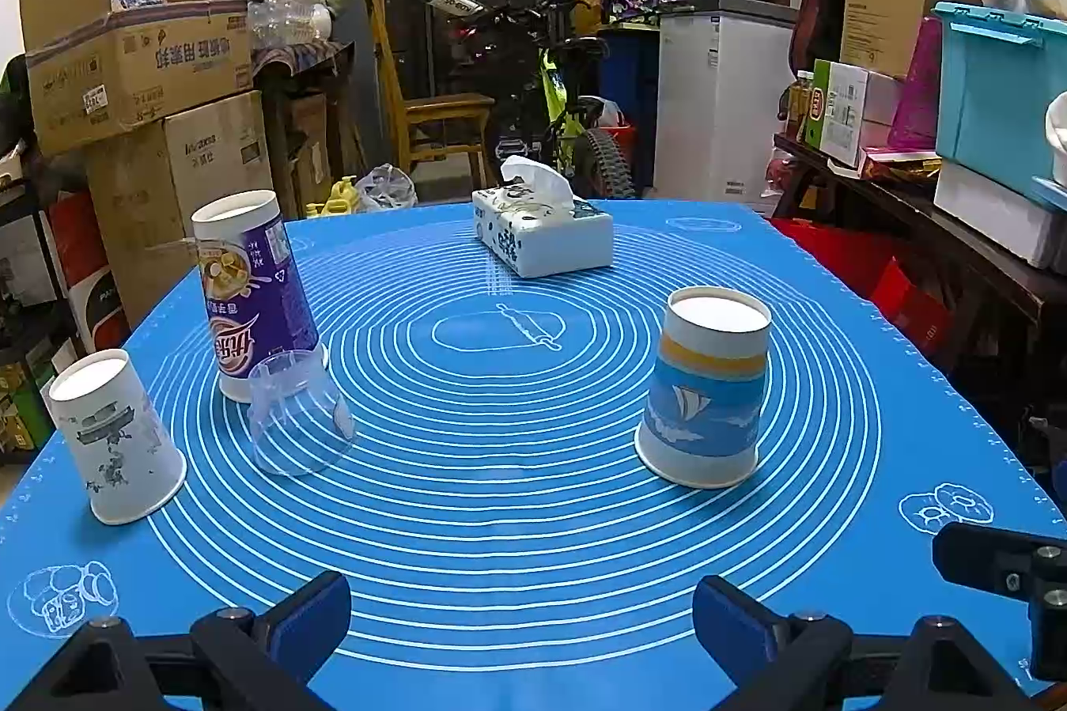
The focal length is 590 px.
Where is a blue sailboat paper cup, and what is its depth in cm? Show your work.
Position in the image: (698, 432)
Edge pixels: (691, 486), (714, 287)
Apparent size = √((714 - 691)² + (486 - 287)²) = 200 px
Physical size ≈ 9.9 cm
Depth = focal length · physical size / apparent size = 590 · 9.9 / 200 = 29.2 cm
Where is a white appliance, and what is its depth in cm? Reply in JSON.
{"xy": [724, 50], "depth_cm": 123.6}
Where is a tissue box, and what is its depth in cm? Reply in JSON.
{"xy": [539, 239], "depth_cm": 47.2}
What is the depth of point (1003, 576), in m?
0.118
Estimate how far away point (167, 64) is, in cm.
76.8
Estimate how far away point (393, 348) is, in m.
0.405
